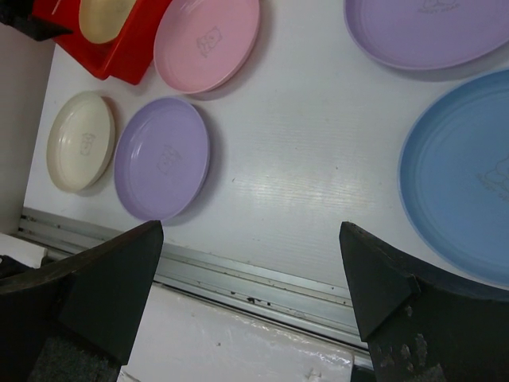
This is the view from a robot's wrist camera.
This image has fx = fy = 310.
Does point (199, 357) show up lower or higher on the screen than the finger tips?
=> Lower.
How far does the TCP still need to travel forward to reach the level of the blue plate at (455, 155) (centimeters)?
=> 14.6 cm.
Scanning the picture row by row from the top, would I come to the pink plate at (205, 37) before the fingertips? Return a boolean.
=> True.
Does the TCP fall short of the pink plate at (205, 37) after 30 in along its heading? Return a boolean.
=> False
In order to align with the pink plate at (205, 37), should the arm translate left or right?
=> Left.
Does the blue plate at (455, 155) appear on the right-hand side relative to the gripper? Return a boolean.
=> True
